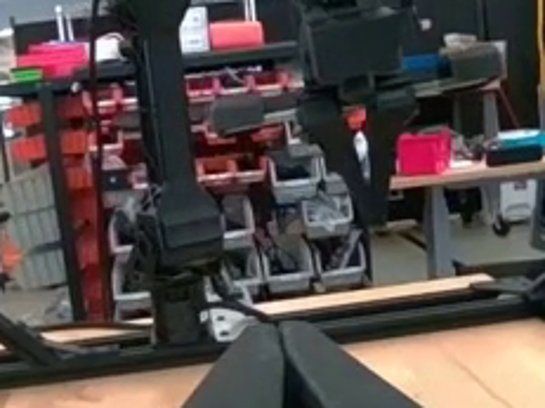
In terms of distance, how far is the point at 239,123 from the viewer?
495 millimetres

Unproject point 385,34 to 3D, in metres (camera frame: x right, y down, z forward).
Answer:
(0.067, -0.103, 0.474)

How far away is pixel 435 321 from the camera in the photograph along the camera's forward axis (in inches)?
31.23

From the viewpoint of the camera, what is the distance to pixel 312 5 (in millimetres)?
487

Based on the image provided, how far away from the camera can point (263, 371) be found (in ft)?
0.285

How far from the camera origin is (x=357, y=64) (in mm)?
479

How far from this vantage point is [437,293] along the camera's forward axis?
857mm

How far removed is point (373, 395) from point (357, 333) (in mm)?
715

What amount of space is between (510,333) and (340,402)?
728 mm

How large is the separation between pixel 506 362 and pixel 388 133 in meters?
0.302

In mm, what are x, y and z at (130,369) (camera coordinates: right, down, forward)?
(-142, 165, 751)

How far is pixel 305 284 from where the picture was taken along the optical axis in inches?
94.18

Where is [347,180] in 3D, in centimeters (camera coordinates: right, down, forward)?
(4.8, -1.5, 50.6)

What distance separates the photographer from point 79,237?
271.8cm

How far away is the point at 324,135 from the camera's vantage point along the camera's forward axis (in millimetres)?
496
